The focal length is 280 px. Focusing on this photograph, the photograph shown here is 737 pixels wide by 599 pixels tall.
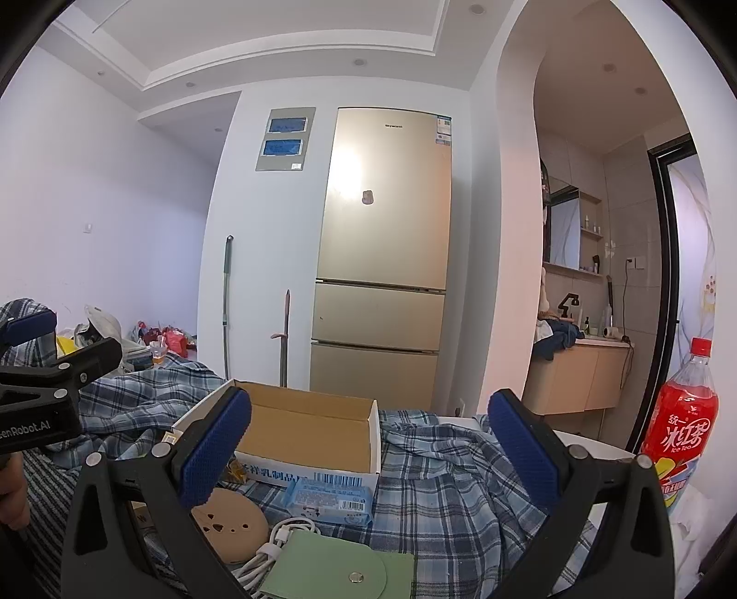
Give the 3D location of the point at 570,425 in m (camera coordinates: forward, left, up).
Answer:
(1.587, -1.535, -0.886)

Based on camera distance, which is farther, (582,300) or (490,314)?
(582,300)

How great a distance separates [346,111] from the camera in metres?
1.048

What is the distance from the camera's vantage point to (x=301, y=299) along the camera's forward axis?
5.317ft

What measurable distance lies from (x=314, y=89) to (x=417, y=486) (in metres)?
2.183

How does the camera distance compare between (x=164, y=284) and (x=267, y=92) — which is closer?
(x=267, y=92)

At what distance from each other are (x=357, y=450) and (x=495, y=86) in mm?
1696

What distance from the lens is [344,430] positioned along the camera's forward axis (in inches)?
15.32

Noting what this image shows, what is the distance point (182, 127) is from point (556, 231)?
3.457 m

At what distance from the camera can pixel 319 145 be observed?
1.557m

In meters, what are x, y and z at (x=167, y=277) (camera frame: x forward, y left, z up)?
(2.631, 2.270, 0.349)

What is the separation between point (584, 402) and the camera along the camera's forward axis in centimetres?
116.2

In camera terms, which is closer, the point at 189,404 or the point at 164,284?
the point at 189,404

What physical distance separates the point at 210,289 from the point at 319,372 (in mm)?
1037

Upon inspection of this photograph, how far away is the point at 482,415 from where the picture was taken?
0.458 metres

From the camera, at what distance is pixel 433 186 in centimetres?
106.2

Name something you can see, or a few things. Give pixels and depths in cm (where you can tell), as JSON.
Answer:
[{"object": "red iced-tea bottle", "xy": [681, 423]}, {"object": "tissue packet", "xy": [330, 499], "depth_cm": 21.4}, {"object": "green pouch", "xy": [341, 573]}, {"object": "white cable", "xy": [276, 543]}]

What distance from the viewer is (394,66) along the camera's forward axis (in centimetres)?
137.5
